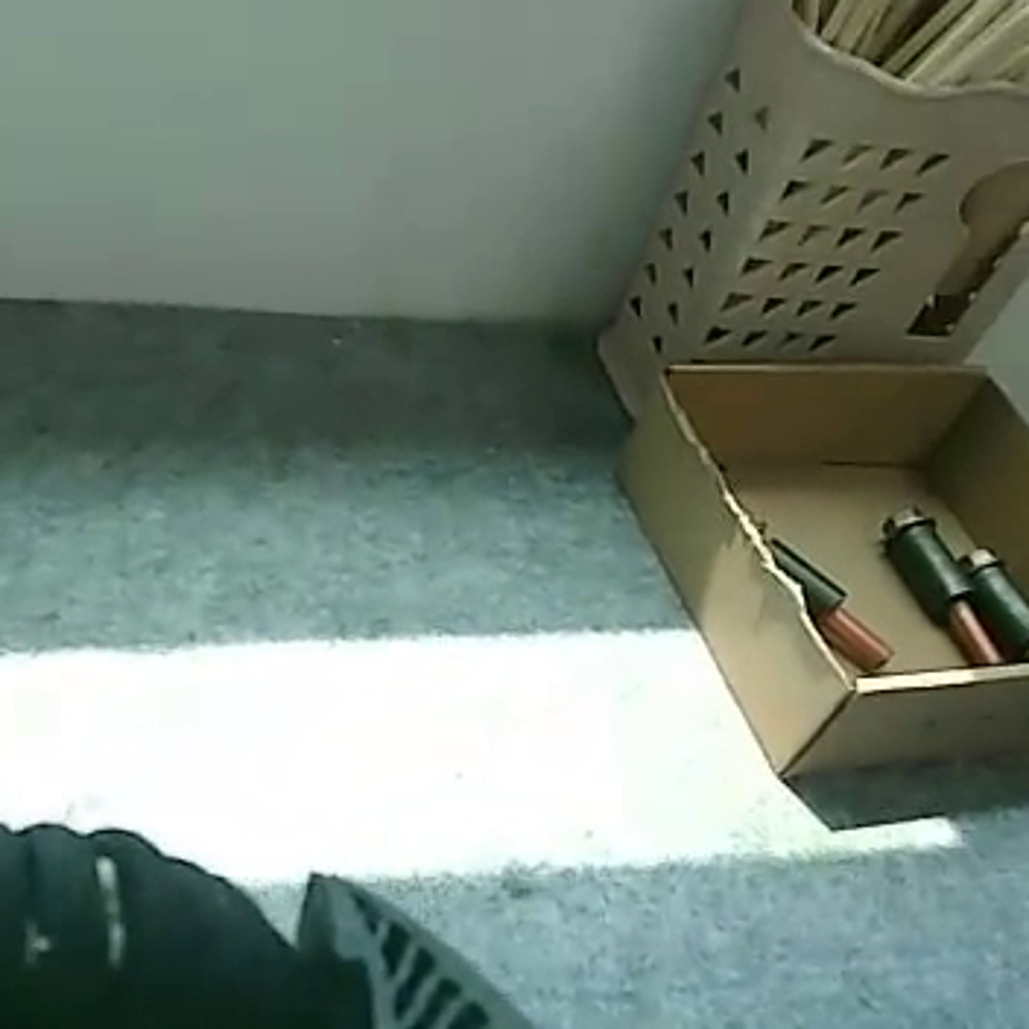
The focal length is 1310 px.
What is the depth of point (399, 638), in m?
0.434
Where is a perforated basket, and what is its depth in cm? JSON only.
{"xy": [857, 214], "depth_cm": 47.8}
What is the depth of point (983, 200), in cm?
48.5
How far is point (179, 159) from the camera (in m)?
0.480
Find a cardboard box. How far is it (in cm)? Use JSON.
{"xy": [746, 448], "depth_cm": 53.5}
